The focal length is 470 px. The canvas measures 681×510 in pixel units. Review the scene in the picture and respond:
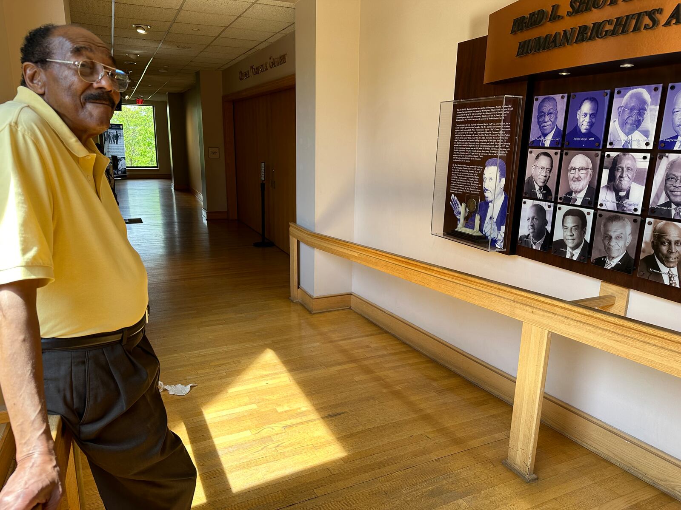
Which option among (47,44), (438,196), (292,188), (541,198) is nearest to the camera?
(47,44)

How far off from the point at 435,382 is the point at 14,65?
12.9 feet

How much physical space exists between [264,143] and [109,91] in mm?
6819

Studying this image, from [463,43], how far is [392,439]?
256 cm

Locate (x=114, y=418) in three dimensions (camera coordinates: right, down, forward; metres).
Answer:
(-0.65, 0.47, 1.34)

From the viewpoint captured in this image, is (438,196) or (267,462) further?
(438,196)

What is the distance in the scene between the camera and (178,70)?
9.80 metres

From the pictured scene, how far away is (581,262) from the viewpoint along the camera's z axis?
8.32 feet

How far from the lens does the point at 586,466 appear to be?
2.49m

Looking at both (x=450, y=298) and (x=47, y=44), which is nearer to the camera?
(x=47, y=44)

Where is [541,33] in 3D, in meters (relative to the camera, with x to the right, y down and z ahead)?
(1.01, -1.11, 2.36)

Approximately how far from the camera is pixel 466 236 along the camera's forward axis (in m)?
3.13

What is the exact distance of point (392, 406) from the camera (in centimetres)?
306

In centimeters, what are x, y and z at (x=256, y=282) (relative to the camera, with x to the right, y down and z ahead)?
(-105, 34, 584)

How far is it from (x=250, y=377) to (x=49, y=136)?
8.54ft

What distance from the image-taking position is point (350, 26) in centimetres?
446

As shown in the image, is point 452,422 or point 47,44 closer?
point 47,44

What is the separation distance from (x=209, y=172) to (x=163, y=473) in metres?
9.13

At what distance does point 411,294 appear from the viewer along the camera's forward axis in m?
4.09

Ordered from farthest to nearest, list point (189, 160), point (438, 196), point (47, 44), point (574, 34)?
1. point (189, 160)
2. point (438, 196)
3. point (574, 34)
4. point (47, 44)

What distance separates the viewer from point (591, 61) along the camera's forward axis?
83.9 inches

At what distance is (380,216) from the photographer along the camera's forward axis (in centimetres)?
440

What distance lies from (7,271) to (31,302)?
84mm
